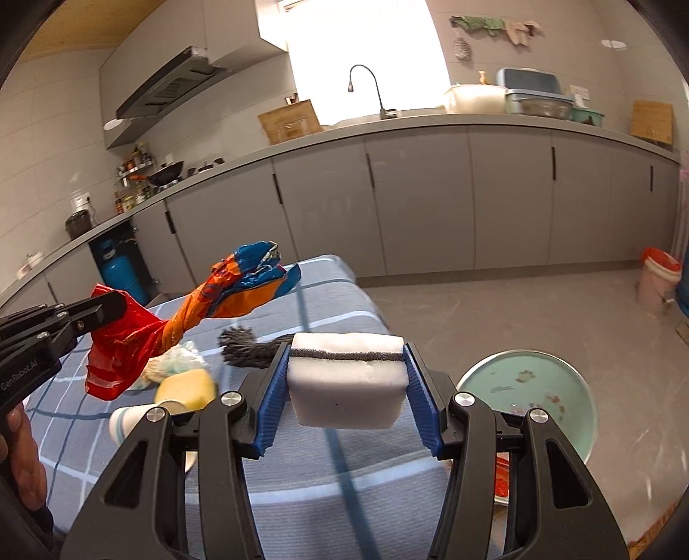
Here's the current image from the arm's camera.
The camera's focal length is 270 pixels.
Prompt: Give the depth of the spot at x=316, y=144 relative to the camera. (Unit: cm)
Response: Looks like 100.7 centimeters.

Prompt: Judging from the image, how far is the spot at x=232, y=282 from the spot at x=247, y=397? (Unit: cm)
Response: Approximately 8.1 centimeters.

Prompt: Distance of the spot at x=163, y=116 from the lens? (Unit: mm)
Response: Looks like 1536 millimeters.

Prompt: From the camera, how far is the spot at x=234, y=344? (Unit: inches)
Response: 11.1 inches.

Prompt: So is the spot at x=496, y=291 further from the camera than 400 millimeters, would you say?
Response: Yes

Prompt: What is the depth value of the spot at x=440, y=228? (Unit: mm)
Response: Roughly 1088 millimeters.

